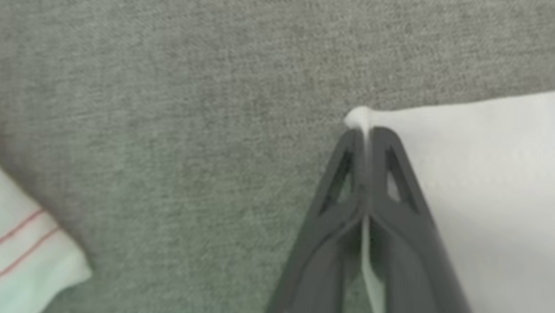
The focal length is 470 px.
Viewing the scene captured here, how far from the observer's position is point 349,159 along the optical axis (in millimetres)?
93

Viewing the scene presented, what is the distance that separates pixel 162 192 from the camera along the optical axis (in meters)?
0.11

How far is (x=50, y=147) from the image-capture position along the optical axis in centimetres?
11.4

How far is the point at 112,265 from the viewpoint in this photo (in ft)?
0.35

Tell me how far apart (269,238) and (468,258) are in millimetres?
43

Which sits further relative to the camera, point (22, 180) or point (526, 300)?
point (22, 180)

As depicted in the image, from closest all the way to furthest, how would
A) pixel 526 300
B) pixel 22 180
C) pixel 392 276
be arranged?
pixel 392 276
pixel 526 300
pixel 22 180

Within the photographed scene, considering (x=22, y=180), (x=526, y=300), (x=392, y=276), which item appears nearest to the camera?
(x=392, y=276)

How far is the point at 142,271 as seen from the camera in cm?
10.6

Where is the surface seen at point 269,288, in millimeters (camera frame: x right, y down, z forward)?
(-1, 28, 101)

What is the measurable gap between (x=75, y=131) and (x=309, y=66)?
55 millimetres

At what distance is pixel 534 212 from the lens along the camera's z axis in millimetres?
94

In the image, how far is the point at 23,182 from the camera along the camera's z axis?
0.371 ft

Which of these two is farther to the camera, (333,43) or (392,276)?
(333,43)

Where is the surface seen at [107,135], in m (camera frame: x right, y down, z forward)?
(-0.037, -0.005, 0.112)

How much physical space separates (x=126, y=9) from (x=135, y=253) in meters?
0.06

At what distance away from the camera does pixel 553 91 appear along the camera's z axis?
9.8 cm

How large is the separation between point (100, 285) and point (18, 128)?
41 mm

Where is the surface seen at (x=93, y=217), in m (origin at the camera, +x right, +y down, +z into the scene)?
(-0.039, 0.013, 0.109)

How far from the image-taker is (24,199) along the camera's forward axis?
103 mm

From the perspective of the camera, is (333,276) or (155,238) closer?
(333,276)

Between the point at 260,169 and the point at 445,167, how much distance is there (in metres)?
0.04

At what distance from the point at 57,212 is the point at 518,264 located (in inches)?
3.95
